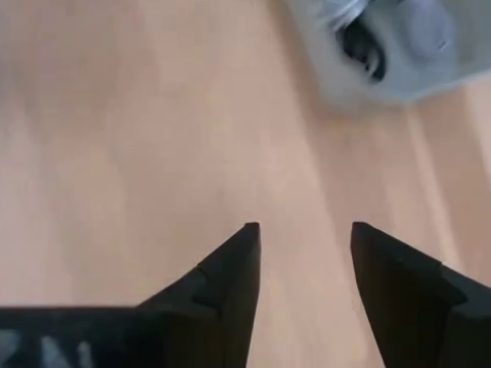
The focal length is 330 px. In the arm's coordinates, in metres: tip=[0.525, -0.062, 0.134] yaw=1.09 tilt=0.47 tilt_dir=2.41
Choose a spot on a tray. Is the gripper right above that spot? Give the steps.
Tray: pixel (475, 42)
Where the gripper would land: (260, 228)
Offset right in the image: about 0.161 m
Offset up in the image: about 0.141 m
Image right, in the arm's axes = (cos(yaw), sin(yaw)) = (cos(1.09), sin(1.09)) = (0.462, 0.887)
Image up, in the arm's axes = (-sin(yaw), cos(yaw)) = (-0.887, 0.462)
Move = offset right * image right + offset up * image up = 0.161 * (0.462, 0.887) + 0.141 * (-0.887, 0.462) = (-0.051, 0.208) m
New position = tip + move = (0.525, -0.062) + (-0.051, 0.208) = (0.474, 0.146) m
Length of the move = sqrt((-0.051)^2 + 0.208^2) = 0.214 m
Lined up (within 0.02 m)? 0.214 >= 0.02, so no
